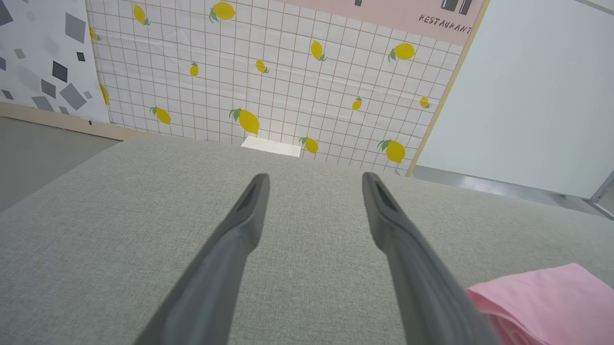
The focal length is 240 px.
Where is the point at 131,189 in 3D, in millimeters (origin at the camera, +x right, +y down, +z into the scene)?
(-212, 31, 279)

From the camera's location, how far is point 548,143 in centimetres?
104.9

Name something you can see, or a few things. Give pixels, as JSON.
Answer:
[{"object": "garment", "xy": [542, 293]}]

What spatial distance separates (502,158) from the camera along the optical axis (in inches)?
43.46

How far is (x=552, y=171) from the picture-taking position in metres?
1.12

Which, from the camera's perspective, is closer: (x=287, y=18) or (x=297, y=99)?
(x=287, y=18)

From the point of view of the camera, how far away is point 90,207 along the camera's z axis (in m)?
0.25

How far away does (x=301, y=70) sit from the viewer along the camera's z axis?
801mm

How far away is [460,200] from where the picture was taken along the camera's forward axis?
394mm

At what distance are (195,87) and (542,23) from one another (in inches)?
51.51

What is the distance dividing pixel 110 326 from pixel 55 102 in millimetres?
1214

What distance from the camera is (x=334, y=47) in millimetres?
761

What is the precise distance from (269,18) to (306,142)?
1.440 feet

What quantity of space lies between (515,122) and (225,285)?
4.462 ft

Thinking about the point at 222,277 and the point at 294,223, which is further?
the point at 294,223

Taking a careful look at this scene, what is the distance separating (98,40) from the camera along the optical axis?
2.548ft

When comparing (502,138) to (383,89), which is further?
(502,138)

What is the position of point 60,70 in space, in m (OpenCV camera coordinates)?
(-0.927, -0.352, 0.833)
